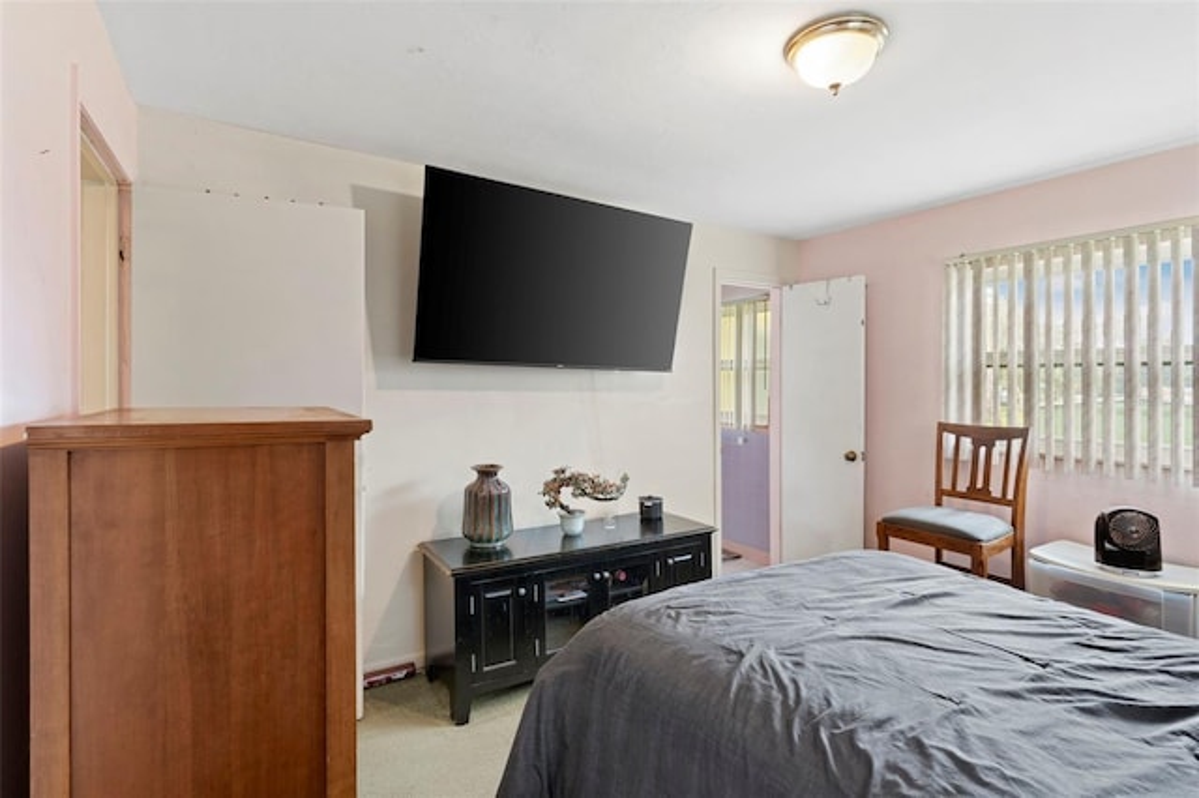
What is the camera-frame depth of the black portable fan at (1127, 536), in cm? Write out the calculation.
Edges: (1093, 540), (1161, 541)
True size across the line of sight: about 30.3 cm
Apparent size = sqrt((1161 - 1093)^2 + (541 - 540)^2) = 68 px
Focal length: about 600 px
Depth = focal length * true size / apparent size = 600 * 30.3 / 68 = 267.4 cm
